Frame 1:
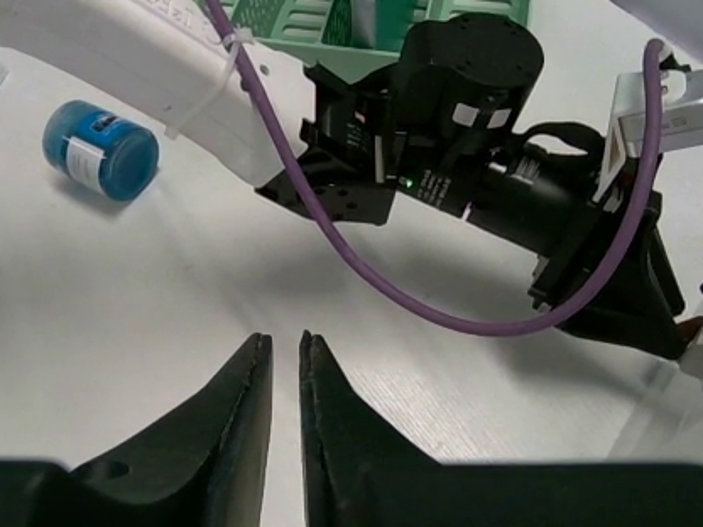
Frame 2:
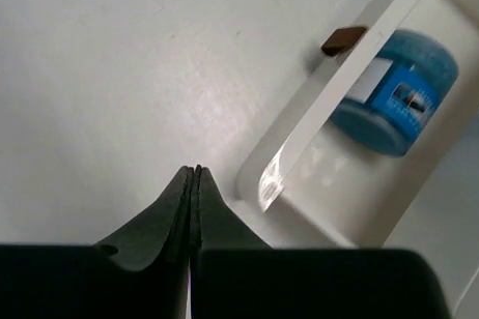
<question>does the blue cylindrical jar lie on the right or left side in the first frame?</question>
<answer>Left.</answer>
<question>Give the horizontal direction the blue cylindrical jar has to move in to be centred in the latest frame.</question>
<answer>Left.</answer>
